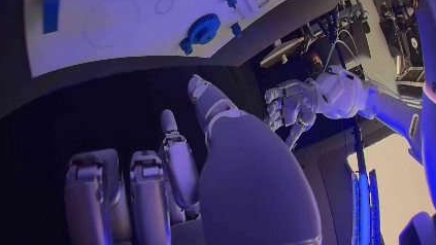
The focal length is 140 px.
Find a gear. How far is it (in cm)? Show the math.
Position in the image: (204, 30)
Endpoints: (191, 42), (217, 17)
Size in pixels = √((217 - 191)² + (42 - 17)²) = 36 px
Real size ≈ 5.7 cm
Distance = focal length × real size / size in pixels = 140 × 5.7 / 36 = 22.2 cm
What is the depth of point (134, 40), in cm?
15.8
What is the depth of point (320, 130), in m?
2.879
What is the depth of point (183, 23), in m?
0.186
